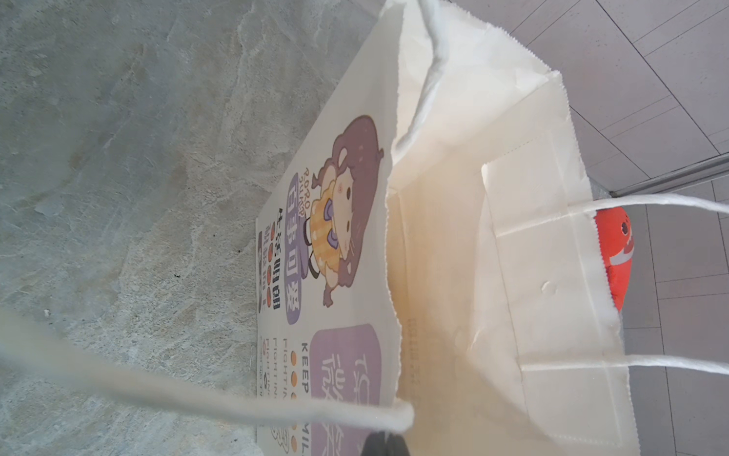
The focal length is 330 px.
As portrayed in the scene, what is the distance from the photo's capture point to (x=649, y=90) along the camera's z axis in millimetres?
586

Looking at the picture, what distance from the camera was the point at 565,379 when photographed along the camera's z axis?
0.595 feet

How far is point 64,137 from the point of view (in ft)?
0.971

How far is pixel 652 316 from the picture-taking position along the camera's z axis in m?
0.732

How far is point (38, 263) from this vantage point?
265mm

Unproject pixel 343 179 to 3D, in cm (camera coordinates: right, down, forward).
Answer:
(-0.9, -2.0, 15.4)

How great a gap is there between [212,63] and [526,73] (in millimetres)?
320

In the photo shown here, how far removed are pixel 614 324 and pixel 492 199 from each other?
112mm

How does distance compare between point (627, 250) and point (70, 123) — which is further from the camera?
point (627, 250)

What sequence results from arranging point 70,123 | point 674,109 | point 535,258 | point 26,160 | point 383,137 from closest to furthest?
1. point 383,137
2. point 535,258
3. point 26,160
4. point 70,123
5. point 674,109

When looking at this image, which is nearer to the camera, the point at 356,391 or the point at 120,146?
the point at 356,391

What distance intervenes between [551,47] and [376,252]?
628mm

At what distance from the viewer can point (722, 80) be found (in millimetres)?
539

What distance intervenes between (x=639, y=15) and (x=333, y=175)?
2.003 feet

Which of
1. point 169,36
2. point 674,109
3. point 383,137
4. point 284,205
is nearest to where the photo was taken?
point 383,137

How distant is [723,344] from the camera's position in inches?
24.09

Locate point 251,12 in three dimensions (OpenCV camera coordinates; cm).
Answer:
(-13.2, -23.5, 41.6)

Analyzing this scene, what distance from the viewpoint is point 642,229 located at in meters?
0.826

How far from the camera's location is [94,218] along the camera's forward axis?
0.290 m

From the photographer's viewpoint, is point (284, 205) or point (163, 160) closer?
point (284, 205)

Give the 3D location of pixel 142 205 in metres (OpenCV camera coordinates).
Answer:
(-0.198, -0.017, 0.309)

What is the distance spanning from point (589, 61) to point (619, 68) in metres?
0.055

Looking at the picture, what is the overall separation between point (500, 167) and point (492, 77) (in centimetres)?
6.1
